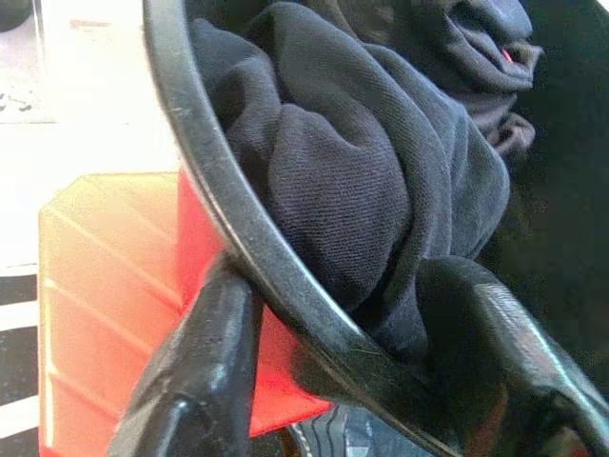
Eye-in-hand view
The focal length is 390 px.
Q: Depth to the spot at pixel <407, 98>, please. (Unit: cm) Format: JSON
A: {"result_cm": 11.5}
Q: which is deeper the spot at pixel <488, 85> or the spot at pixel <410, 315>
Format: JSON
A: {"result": "spot at pixel <488, 85>"}
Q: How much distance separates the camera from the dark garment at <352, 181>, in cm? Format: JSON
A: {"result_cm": 9.4}
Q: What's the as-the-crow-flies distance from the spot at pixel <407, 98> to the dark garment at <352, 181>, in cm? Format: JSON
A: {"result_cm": 4.0}
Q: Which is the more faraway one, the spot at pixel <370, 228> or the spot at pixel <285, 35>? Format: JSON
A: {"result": "spot at pixel <285, 35>"}
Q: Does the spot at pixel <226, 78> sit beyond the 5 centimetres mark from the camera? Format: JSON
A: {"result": true}
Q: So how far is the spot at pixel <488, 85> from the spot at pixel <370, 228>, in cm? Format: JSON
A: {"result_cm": 14.9}
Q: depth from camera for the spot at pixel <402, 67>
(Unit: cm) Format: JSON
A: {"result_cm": 13.3}
